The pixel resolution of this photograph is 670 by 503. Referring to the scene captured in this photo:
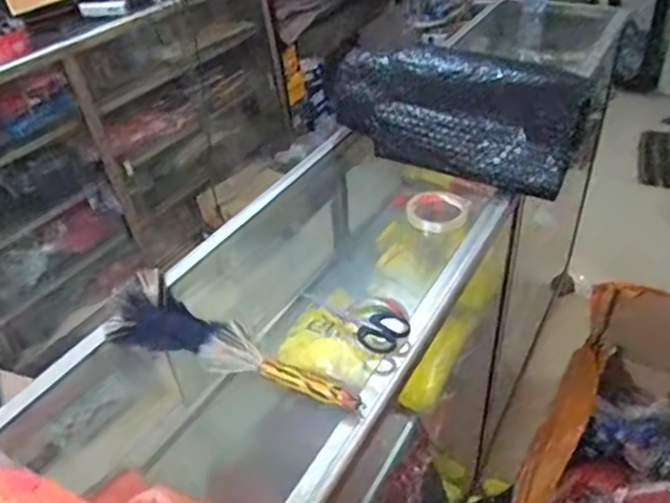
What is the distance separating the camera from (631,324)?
3.179ft

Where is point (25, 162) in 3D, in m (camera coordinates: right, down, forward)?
(-0.954, -0.274, 1.858)

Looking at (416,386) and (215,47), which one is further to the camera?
(215,47)

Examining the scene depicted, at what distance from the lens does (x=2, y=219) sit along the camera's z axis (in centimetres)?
184.4

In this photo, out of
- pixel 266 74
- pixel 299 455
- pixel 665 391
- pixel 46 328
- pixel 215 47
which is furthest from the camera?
pixel 266 74

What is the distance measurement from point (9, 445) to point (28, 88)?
1.046 metres

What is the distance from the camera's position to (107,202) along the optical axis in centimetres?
205.6

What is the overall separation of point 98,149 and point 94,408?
0.830 m

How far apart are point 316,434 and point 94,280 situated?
1.270 metres

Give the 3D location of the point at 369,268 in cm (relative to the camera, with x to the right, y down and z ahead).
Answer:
(7.5, 3.5, 126.3)

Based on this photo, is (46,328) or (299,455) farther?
(46,328)

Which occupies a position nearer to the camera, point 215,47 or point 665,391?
point 665,391

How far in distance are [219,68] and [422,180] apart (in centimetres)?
132.6

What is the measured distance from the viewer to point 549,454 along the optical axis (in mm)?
876

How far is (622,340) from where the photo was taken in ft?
3.322

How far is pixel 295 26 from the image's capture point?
273.6 cm

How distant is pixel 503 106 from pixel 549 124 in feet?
0.269

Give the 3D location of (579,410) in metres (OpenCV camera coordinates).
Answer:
(0.390, 0.252, 0.930)

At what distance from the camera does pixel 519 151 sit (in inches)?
36.18

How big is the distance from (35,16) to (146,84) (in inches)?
16.50

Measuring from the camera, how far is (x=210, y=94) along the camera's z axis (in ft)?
8.040

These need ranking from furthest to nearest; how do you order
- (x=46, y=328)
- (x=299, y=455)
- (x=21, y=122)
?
(x=46, y=328) → (x=21, y=122) → (x=299, y=455)

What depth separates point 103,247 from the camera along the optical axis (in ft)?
6.889
